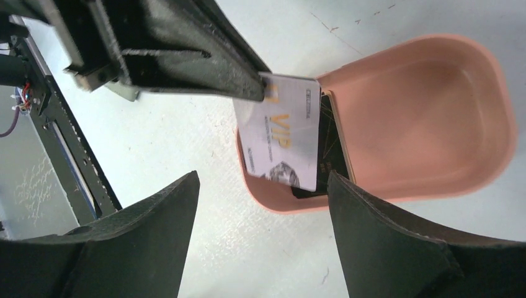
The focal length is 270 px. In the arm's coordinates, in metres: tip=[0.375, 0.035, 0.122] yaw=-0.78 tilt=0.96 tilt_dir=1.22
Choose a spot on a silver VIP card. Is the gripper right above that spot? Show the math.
Silver VIP card: at (282, 139)
Where the gripper would land: (288, 172)
Gap right in the picture ≈ 0.002 m
Gap up in the picture ≈ 0.022 m
Picture right, in the arm's axes = (cos(yaw), sin(yaw)) = (cos(-0.78), sin(-0.78)) = (0.711, -0.703)
Picture up, in the arm's axes = (-sin(yaw), cos(yaw)) = (0.703, 0.711)
Move = gap right · picture right + gap up · picture up = 0.002 · (0.711, -0.703) + 0.022 · (0.703, 0.711) = (0.017, 0.014) m
Target = tip + move = (0.375, 0.035) + (0.017, 0.014) = (0.392, 0.049) m
Distance to move = √(0.017² + 0.014²) = 0.022 m
Lined up (within 0.02 m)? 0.022 ≥ 0.02, so no
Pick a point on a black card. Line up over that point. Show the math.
Black card: at (332, 149)
Where the gripper would land: (288, 172)
Gap right in the picture ≈ 0.009 m
Gap up in the picture ≈ 0.013 m
Picture right, in the arm's axes = (cos(yaw), sin(yaw)) = (cos(-0.78), sin(-0.78)) = (0.711, -0.703)
Picture up, in the arm's axes = (-sin(yaw), cos(yaw)) = (0.703, 0.711)
Move = gap right · picture right + gap up · picture up = 0.009 · (0.711, -0.703) + 0.013 · (0.703, 0.711) = (0.016, 0.003) m
Target = tip + move = (0.375, 0.035) + (0.016, 0.003) = (0.391, 0.038) m
Distance to move = √(0.016² + 0.003²) = 0.016 m
Lined up before moving (within 0.02 m)? 0.016 < 0.02, so yes
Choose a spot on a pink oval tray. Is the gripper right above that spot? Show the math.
Pink oval tray: at (502, 93)
Where the gripper would land: (288, 172)
Gap right in the picture ≈ 0.115 m
Gap up in the picture ≈ 0.047 m
Picture right, in the arm's axes = (cos(yaw), sin(yaw)) = (cos(-0.78), sin(-0.78)) = (0.711, -0.703)
Picture up, in the arm's axes = (-sin(yaw), cos(yaw)) = (0.703, 0.711)
Move = gap right · picture right + gap up · picture up = 0.115 · (0.711, -0.703) + 0.047 · (0.703, 0.711) = (0.115, -0.047) m
Target = tip + move = (0.375, 0.035) + (0.115, -0.047) = (0.490, -0.012) m
Distance to move = √(0.115² + (-0.047)²) = 0.124 m
Lined up (within 0.02 m)? 0.124 ≥ 0.02, so no
